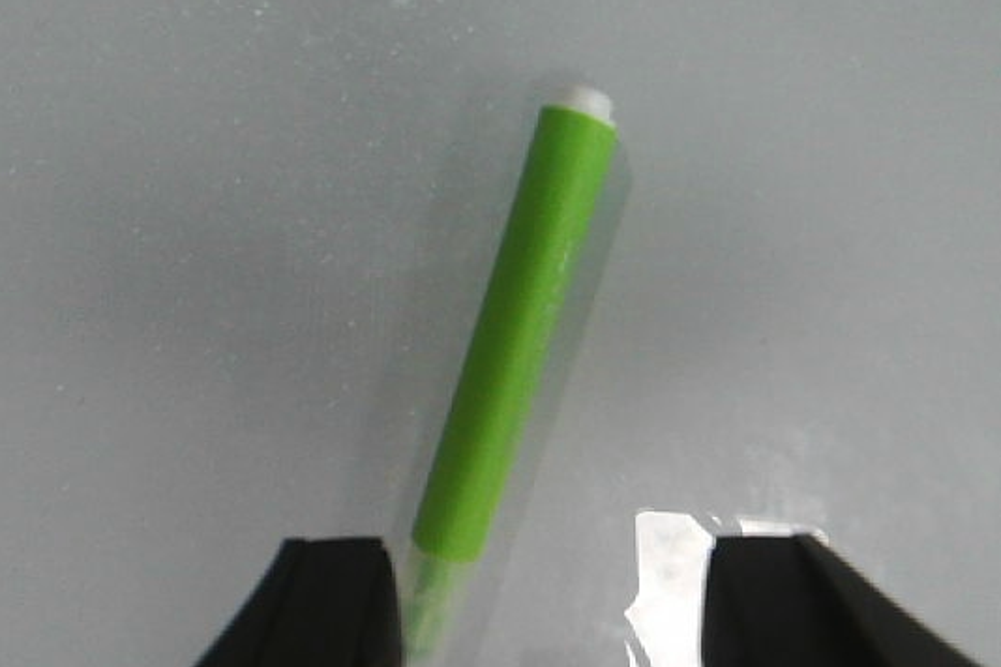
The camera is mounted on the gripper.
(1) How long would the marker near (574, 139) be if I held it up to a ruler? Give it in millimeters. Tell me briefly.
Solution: The longest side of the marker near (574, 139) is approximately 127 millimeters.
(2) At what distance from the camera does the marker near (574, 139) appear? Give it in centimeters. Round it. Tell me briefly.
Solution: The marker near (574, 139) lies at roughly 18 centimeters from the camera.
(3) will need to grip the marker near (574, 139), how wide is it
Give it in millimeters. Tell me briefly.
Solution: In reality, the marker near (574, 139) is 16 millimeters wide.
